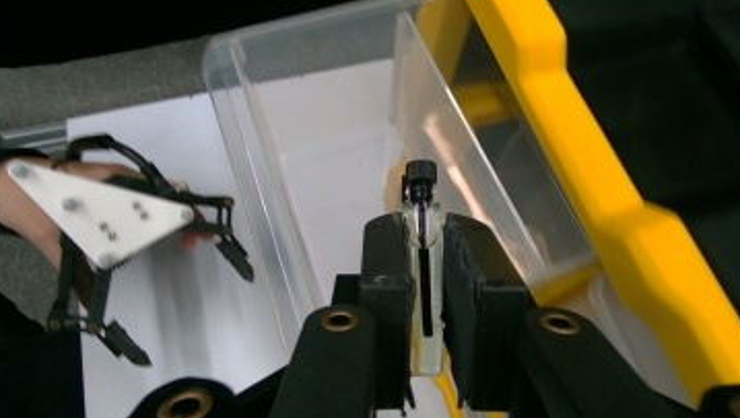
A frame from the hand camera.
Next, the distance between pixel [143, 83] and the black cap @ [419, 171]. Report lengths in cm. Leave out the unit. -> 149.0
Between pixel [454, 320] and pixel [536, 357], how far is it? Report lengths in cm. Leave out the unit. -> 2.2
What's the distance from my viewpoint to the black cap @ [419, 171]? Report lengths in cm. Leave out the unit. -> 10.0
